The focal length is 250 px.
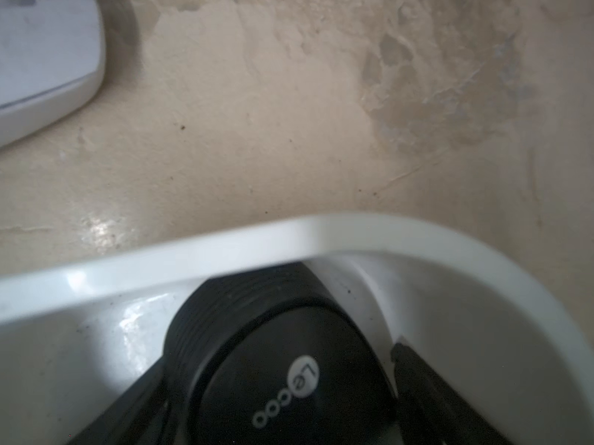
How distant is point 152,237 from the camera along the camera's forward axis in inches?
3.97

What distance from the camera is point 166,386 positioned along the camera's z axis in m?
0.077

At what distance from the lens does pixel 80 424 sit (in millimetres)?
98

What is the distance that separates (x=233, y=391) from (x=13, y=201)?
4.40 inches

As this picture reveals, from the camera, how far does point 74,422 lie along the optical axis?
3.86 inches

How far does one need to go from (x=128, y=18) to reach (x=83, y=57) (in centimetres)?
3.4

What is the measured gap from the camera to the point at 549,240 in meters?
0.121

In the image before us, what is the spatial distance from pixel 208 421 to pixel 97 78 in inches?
4.20

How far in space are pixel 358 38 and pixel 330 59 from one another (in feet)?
0.050

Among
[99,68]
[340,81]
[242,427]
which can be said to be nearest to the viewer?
[242,427]

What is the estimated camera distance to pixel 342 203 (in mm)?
110

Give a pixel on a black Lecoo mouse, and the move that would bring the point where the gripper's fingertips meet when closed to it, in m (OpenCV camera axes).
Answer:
[278, 366], offset (-0.003, -0.015, -0.031)

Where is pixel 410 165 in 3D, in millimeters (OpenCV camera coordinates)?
(51, -24, 113)

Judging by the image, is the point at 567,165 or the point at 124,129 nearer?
the point at 124,129

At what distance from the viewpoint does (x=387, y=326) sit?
11.2 centimetres

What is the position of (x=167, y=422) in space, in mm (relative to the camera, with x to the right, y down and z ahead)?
(-41, 60, 79)

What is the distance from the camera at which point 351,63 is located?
11.0cm

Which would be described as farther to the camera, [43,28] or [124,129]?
[124,129]
